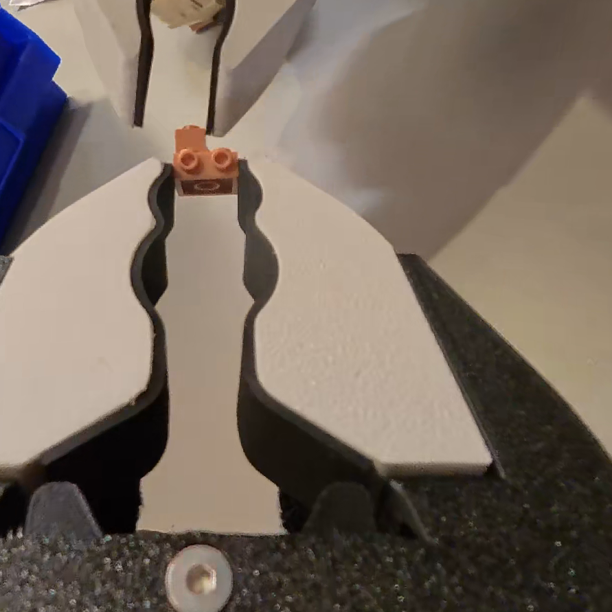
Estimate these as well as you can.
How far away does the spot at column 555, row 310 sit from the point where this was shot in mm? About 180 mm
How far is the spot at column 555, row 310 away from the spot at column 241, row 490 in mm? About 115 mm
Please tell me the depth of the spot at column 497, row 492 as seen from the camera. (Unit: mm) About 70 mm
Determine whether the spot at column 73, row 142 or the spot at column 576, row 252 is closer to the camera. The spot at column 576, row 252
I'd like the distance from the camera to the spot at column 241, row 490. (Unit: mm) About 203 mm
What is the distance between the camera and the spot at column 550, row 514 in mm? About 69 mm
